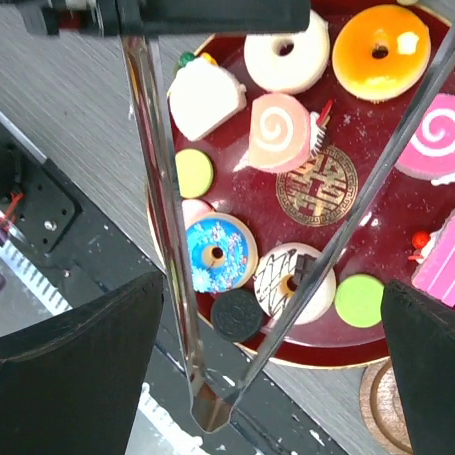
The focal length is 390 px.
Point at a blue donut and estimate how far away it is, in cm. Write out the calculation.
Position in the image: (216, 230)
Endpoints: (216, 214), (227, 290)
Apparent span = √((227 − 216)² + (290 − 214)²) = 77 px
Actual span ≈ 6.4 cm
Depth = focal length × actual span / apparent span = 390 × 6.4 / 77 = 32.4 cm
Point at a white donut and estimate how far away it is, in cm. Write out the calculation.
Position in the image: (293, 72)
Endpoints: (249, 72), (329, 43)
Apparent span = √((329 − 249)² + (72 − 43)²) = 85 px
Actual span ≈ 6.5 cm
Depth = focal length × actual span / apparent span = 390 × 6.5 / 85 = 29.8 cm
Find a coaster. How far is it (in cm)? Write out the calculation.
Position in the image: (380, 405)
Endpoints: (371, 366), (392, 454)
Apparent span = √((392 − 371)² + (454 − 366)²) = 90 px
Actual span ≈ 7.5 cm
Depth = focal length × actual span / apparent span = 390 × 7.5 / 90 = 32.5 cm
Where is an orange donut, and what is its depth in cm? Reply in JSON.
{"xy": [382, 45], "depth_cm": 28.9}
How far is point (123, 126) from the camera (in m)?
0.383
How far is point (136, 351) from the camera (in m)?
0.125
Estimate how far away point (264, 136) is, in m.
0.304
